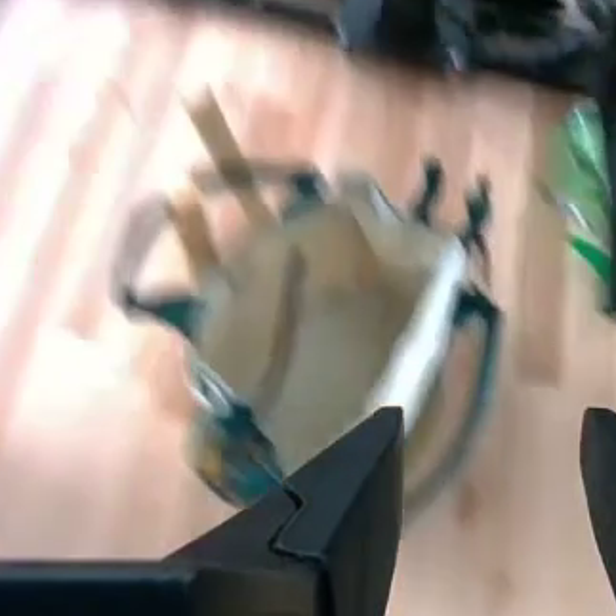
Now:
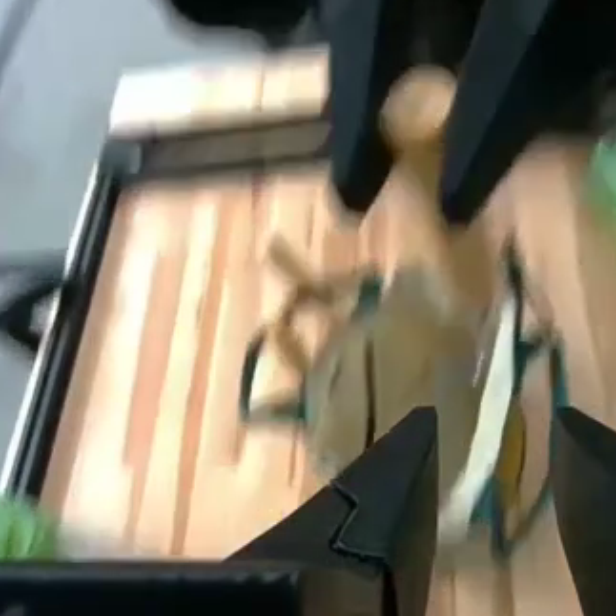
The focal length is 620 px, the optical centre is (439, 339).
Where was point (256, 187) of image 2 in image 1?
[178, 18]
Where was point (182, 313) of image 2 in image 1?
[54, 143]
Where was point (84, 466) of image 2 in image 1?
out of view
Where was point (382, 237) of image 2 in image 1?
[318, 129]
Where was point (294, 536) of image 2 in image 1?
on the gripper
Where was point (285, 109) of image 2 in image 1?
out of view
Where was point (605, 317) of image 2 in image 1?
[533, 289]
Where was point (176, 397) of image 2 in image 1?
[26, 243]
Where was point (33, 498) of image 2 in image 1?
out of view
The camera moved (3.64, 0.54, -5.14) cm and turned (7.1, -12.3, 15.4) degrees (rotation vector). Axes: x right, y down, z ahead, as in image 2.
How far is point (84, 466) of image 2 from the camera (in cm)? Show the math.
Match in image 1: out of view, so can't triangulate
Estimated depth ≈ 54.9 cm
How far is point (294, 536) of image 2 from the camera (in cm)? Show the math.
Match in image 1: it moves with the camera, so can't triangulate
Estimated depth ≈ 6.3 cm
